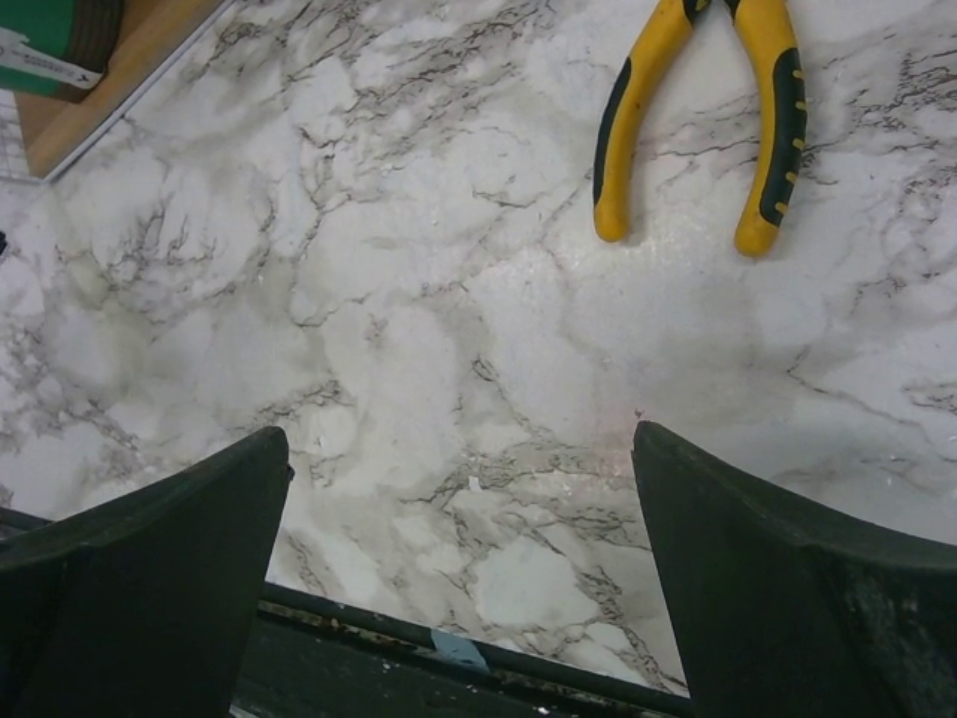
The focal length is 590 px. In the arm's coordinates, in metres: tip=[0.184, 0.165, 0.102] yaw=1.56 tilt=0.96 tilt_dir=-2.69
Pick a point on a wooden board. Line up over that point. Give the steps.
Wooden board: at (154, 29)
Where the gripper would land: (594, 402)
Gap right in the picture: about -0.253 m
Gap up in the picture: about 0.202 m
Picture right, in the arm's axes = (cos(yaw), sin(yaw)) = (cos(1.56), sin(1.56)) = (0.011, 1.000)
Picture up, in the arm's axes = (-sin(yaw), cos(yaw)) = (-1.000, 0.011)
Move = gap right * picture right + gap up * picture up = -0.253 * (0.011, 1.000) + 0.202 * (-1.000, 0.011) = (-0.205, -0.251) m
Goal = tip + move = (0.184, 0.165) + (-0.205, -0.251) = (-0.021, -0.086) m
Length of the move = sqrt((-0.205)^2 + (-0.251)^2) = 0.324 m
Lined up before the move (within 0.02 m)? 0.324 >= 0.02, so no
